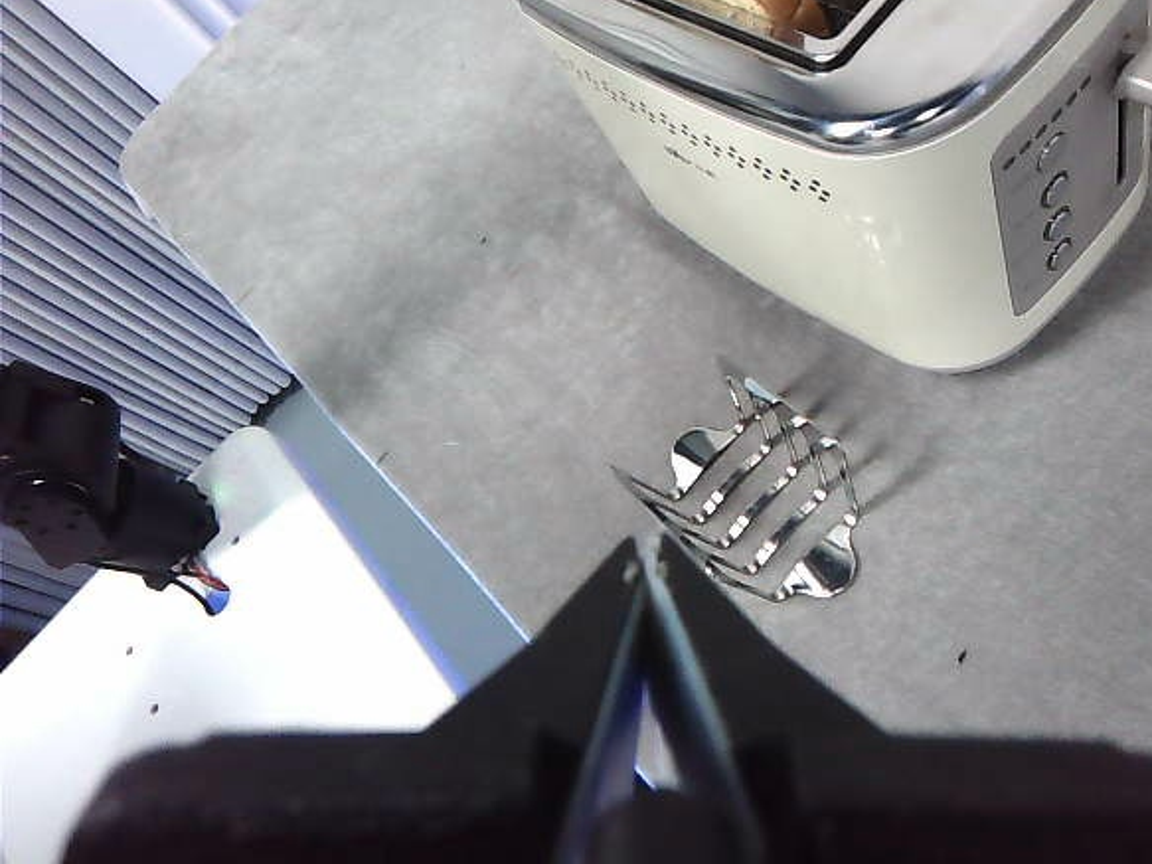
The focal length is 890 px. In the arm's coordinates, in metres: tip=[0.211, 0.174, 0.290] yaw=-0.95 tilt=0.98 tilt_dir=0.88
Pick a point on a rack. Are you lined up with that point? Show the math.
Rack: at (753, 497)
Spot straight below the gripper: (898, 829)
Gap right in the picture ≈ -0.047 m
Gap up in the picture ≈ 0.143 m
Picture right, in the arm's axes = (cos(yaw), sin(yaw)) = (cos(-0.95), sin(-0.95)) = (0.582, -0.813)
Picture up, in the arm's axes = (-sin(yaw), cos(yaw)) = (0.813, 0.582)
Move = gap right × picture right + gap up × picture up = -0.047 × (0.582, -0.813) + 0.143 × (0.813, 0.582) = (0.089, 0.121) m
Target = tip + move = (0.211, 0.174) + (0.089, 0.121) = (0.300, 0.295) m
Distance to move = √(0.089² + 0.121²) = 0.150 m
Lined up (within 0.02 m)? 0.150 ≥ 0.02, so no
